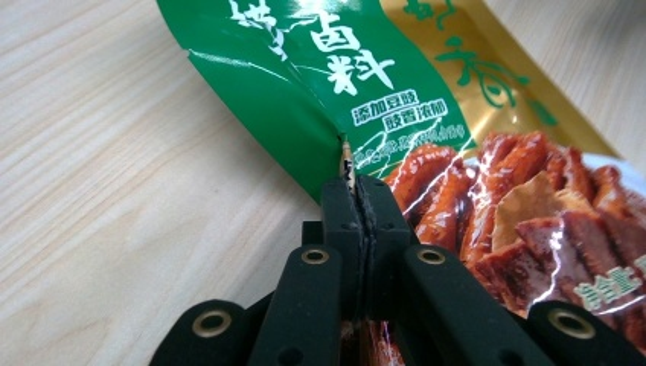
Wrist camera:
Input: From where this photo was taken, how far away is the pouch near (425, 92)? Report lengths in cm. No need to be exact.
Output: 13 cm.
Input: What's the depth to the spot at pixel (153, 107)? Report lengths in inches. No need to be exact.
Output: 5 in.
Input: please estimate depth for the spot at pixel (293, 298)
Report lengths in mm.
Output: 59 mm.
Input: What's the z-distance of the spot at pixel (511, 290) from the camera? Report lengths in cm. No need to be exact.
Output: 10 cm.
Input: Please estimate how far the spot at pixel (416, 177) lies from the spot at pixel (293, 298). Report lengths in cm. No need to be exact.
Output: 7 cm.
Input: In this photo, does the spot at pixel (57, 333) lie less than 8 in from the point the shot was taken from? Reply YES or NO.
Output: YES.
